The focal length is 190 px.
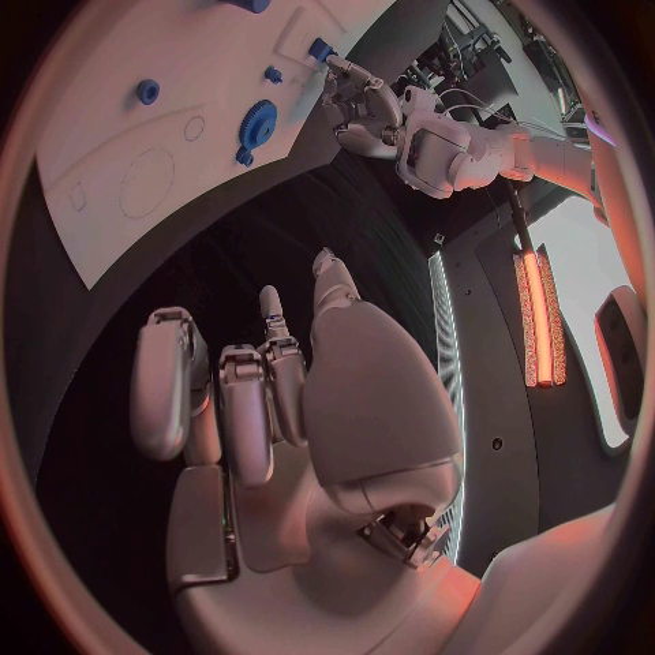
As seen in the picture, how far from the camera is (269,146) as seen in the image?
9.99 inches

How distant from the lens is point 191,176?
157mm

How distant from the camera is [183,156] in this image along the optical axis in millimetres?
125

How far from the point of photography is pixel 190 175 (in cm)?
15.3

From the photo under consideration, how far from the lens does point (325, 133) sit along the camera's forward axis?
38.9cm

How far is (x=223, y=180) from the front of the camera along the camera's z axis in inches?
8.60

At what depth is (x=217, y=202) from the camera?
0.823ft

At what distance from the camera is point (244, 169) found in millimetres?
247

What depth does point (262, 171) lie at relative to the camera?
305mm
